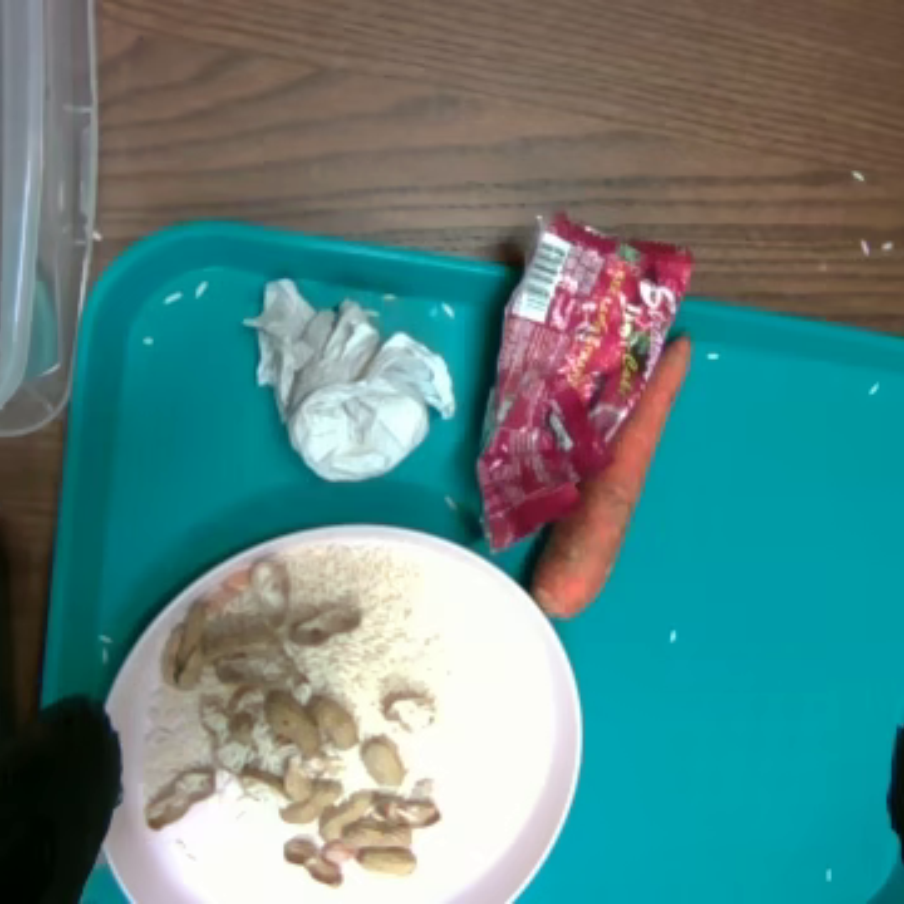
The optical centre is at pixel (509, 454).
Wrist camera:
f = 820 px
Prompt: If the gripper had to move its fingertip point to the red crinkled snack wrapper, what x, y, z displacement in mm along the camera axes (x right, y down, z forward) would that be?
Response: (34, -89, 224)

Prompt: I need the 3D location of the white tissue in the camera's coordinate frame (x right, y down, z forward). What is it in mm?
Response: (-54, -25, 298)

